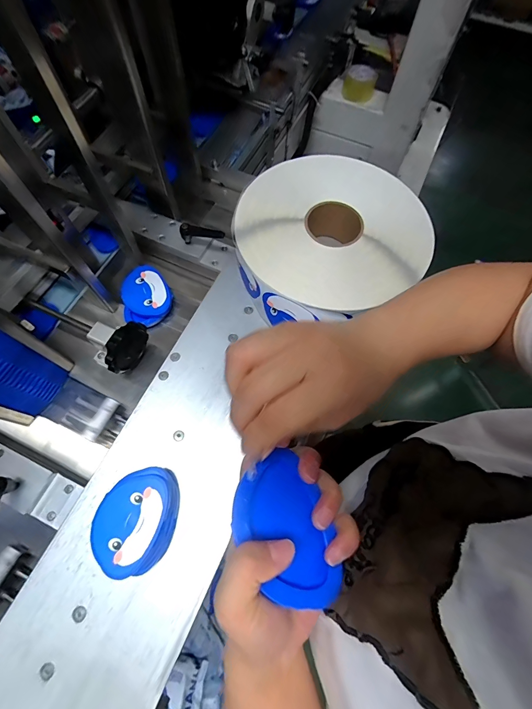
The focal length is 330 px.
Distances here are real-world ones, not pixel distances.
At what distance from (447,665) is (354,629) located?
51 mm

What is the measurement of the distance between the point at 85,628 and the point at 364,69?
1260 mm

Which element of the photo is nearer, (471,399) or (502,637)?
(502,637)

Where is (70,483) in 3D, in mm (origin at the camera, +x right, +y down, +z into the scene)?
(-235, 154, 394)

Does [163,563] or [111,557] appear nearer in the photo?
[111,557]

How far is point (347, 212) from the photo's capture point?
0.469 metres

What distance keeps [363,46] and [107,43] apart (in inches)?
32.80

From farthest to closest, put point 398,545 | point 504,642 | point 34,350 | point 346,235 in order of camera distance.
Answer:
point 346,235 → point 34,350 → point 398,545 → point 504,642

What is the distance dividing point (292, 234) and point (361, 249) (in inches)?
3.74

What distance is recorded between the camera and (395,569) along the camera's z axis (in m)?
0.202

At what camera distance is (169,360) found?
45.0 centimetres

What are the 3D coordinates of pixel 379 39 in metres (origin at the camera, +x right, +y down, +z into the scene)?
(0.306, -0.856, 0.881)

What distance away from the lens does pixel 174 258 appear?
54.1 centimetres

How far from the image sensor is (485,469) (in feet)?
0.681

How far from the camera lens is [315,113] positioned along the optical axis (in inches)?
36.39

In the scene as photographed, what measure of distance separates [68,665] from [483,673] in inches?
14.78

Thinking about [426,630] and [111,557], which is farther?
[111,557]

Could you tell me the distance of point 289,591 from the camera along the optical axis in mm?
195

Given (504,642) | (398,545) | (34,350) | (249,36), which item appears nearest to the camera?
(504,642)

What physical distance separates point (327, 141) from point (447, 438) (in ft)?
3.359

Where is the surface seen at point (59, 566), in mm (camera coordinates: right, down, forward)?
(-220, 226, 351)

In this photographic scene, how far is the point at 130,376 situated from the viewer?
490 mm

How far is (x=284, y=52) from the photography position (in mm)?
705
